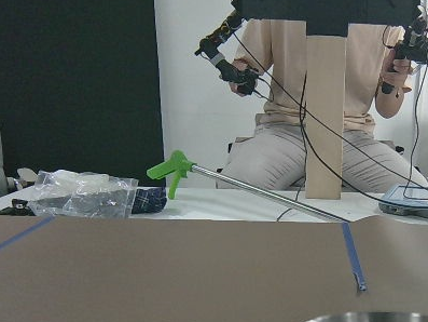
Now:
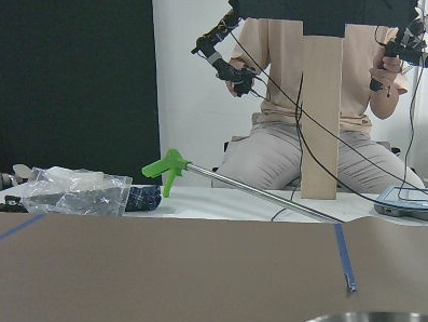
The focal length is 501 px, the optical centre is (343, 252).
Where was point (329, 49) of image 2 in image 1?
[332, 48]
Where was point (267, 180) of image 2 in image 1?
[272, 181]
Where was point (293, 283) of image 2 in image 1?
[303, 283]
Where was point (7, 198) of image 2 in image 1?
[13, 201]
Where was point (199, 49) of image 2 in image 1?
[203, 50]
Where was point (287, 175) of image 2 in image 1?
[291, 175]
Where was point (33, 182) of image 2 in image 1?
[40, 185]
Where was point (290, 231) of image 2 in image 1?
[297, 231]
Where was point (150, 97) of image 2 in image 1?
[153, 99]
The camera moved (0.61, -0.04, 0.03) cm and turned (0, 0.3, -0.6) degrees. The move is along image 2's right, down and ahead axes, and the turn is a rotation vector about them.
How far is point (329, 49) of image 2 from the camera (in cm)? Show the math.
Same point in image 1: (332, 48)
Lens distortion: small
Without the rotation = (332, 48) rotated by (0, -0.3, 0.6) degrees = (332, 48)
Parallax in x = 332 − 329 = 3 px, too small to triangulate
Depth ≈ 121.2 cm
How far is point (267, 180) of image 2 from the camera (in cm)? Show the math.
Same point in image 1: (272, 181)
Lens distortion: small
Without the rotation = (272, 181) rotated by (0, -0.3, 0.6) degrees = (270, 180)
Parallax in x = 270 − 267 = 3 px, too small to triangulate
Depth ≈ 153.1 cm
